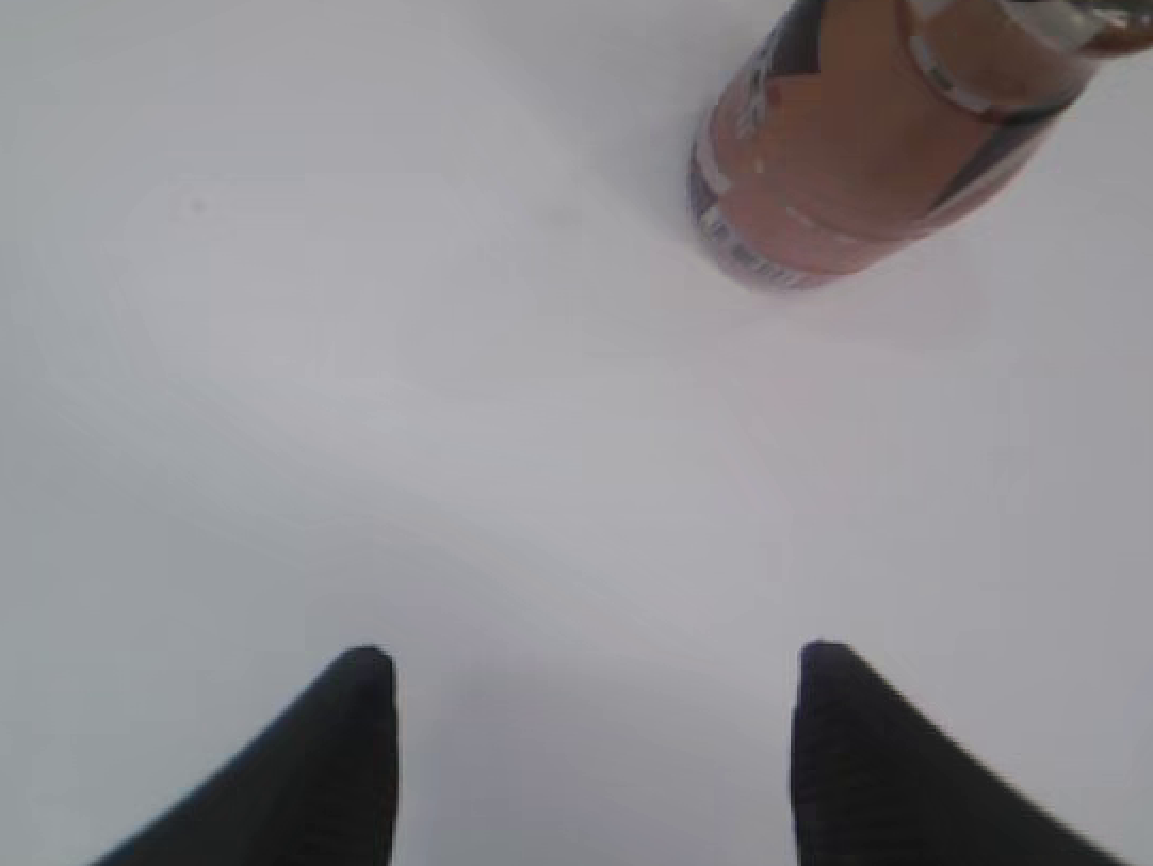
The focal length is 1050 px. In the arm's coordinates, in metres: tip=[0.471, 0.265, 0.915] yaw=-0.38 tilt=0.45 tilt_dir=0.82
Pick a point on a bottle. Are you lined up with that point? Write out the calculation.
Bottle: at (906, 86)
Spot straight below the gripper: (488, 602)
Offset right in the image ≈ 0.061 m
Offset up in the image ≈ 0.096 m
Image right, in the arm's axes = (cos(yaw), sin(yaw)) = (cos(-0.38), sin(-0.38)) = (0.929, -0.371)
Image up, in the arm's axes = (-sin(yaw), cos(yaw)) = (0.371, 0.929)
Move = offset right × image right + offset up × image up = 0.061 × (0.929, -0.371) + 0.096 × (0.371, 0.929) = (0.092, 0.067) m
New position = tip + move = (0.471, 0.265) + (0.092, 0.067) = (0.563, 0.332) m
Distance to move = √(0.092² + 0.067²) = 0.114 m
Lined up (within 0.02 m)? 0.114 ≥ 0.02, so no
